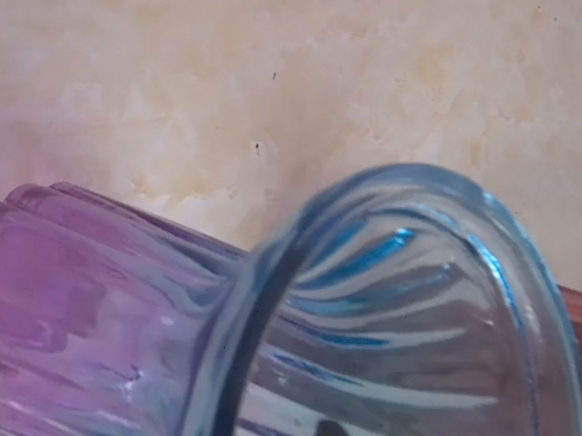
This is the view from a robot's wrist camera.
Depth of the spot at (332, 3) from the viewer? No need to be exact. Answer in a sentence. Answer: In camera coordinates, the spot at (332, 3) has a depth of 421 mm.
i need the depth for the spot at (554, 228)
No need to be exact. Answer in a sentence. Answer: The camera is separated from the spot at (554, 228) by 597 mm.
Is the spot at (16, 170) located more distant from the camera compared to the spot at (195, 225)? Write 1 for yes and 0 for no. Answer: 0
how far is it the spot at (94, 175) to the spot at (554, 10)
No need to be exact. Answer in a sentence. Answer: Measured point to point, the spot at (94, 175) and the spot at (554, 10) are 497 mm apart.
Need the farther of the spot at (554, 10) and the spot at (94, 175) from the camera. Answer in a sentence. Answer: Comparing how far the spot at (554, 10) and the spot at (94, 175) are from the camera, the farther is the spot at (554, 10).
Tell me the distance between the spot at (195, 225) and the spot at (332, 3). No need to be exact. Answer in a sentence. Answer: Measured point to point, the spot at (195, 225) and the spot at (332, 3) are 185 mm apart.
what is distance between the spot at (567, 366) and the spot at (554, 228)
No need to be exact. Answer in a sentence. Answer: The distance from the spot at (567, 366) to the spot at (554, 228) is 483 mm.
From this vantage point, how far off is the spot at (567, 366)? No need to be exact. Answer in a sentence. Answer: The spot at (567, 366) has a depth from the camera of 144 mm.
